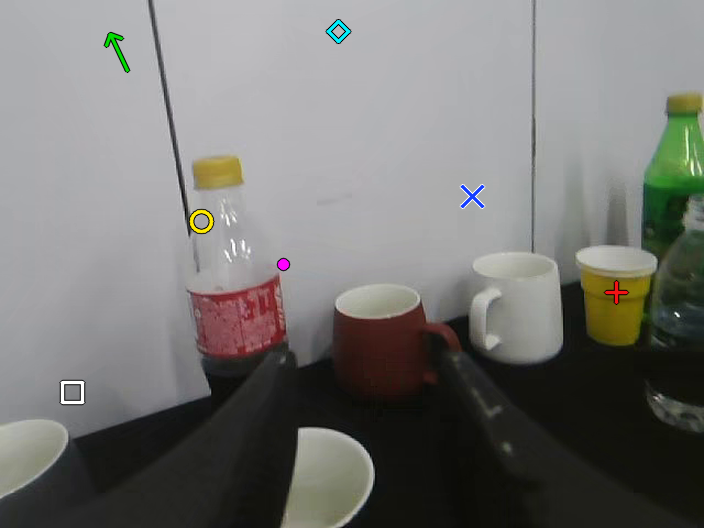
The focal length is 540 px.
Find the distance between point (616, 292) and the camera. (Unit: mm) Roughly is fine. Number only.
523
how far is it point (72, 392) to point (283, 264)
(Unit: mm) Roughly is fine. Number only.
204
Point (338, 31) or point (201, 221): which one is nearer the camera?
point (201, 221)
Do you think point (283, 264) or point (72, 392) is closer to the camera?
point (72, 392)
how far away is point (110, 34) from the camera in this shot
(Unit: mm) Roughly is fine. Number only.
412
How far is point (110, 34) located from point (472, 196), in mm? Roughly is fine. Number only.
388
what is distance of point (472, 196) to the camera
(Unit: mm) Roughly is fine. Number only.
609
